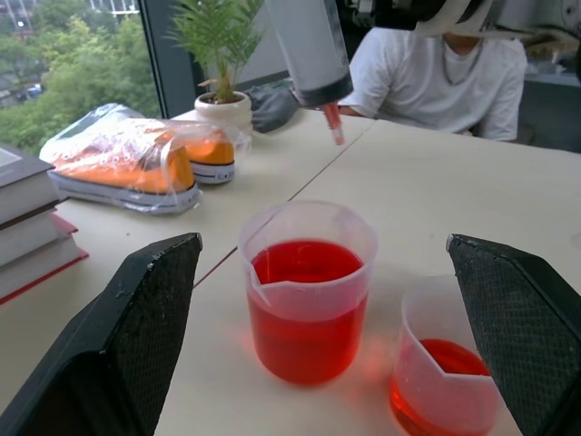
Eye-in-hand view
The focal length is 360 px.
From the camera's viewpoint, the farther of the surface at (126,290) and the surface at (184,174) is the surface at (184,174).
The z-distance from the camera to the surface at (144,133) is 44.3 cm.
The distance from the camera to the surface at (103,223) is 41.8 cm.
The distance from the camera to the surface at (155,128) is 44.3 cm.
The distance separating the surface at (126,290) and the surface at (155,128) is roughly 41.9 cm.
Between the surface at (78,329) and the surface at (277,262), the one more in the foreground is the surface at (78,329).
